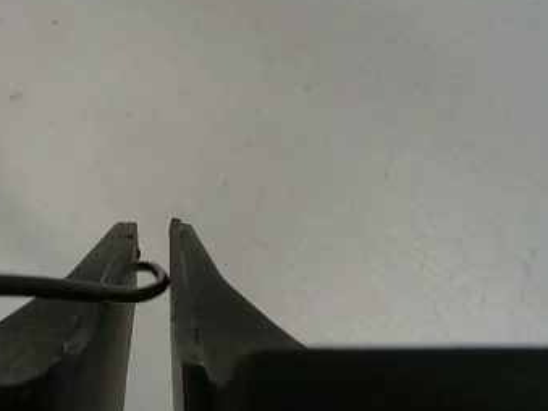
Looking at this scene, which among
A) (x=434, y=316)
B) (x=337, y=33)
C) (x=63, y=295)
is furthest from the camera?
(x=337, y=33)

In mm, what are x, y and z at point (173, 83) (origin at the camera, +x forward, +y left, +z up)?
(292, 47, 57)

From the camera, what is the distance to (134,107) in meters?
0.287

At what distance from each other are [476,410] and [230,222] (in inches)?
9.30

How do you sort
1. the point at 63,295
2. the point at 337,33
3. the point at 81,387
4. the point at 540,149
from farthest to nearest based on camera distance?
the point at 337,33, the point at 540,149, the point at 63,295, the point at 81,387

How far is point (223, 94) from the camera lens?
290 millimetres

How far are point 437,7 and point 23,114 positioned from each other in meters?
0.203

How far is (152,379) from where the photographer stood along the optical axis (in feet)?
0.799

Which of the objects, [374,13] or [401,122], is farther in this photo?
[374,13]

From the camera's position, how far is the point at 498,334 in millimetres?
254

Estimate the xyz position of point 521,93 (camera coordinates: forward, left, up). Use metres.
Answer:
(0.292, -0.107, 0.050)

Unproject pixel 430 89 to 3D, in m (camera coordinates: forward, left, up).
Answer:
(0.292, -0.069, 0.052)

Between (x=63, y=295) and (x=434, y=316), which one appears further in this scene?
(x=434, y=316)

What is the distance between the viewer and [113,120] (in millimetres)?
285

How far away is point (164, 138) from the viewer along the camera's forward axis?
282mm

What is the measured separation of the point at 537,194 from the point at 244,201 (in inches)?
4.67

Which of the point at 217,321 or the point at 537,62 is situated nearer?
the point at 217,321

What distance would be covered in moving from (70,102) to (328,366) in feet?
0.914

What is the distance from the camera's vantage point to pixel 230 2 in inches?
12.19

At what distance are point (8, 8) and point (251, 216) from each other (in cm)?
17.0

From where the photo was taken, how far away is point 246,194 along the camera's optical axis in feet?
0.893

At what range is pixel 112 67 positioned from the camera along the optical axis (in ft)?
0.968

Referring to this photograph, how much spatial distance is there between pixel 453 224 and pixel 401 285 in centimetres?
3.4
